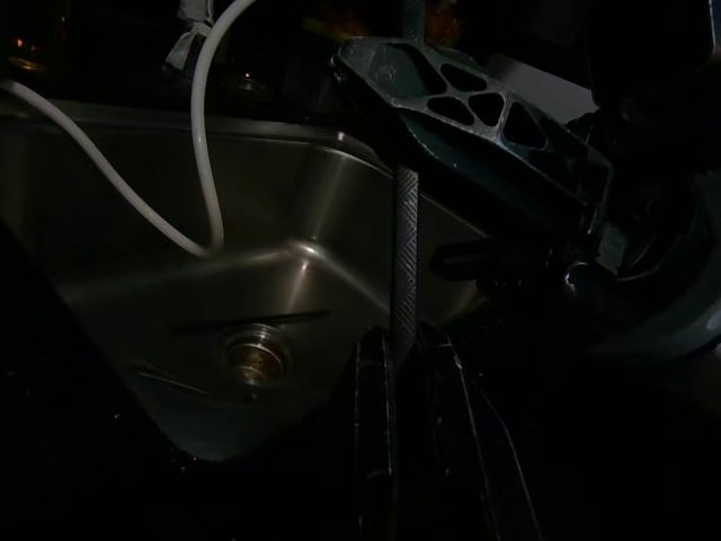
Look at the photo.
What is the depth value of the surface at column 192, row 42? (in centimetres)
about 48.6 cm
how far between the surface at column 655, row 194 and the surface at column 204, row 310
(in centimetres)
about 53.3 cm
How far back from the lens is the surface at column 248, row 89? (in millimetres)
about 612 mm
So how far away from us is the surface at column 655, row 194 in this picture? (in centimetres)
about 11.5 cm
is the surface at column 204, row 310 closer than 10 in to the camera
no
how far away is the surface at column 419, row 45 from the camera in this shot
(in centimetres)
about 9.2 cm
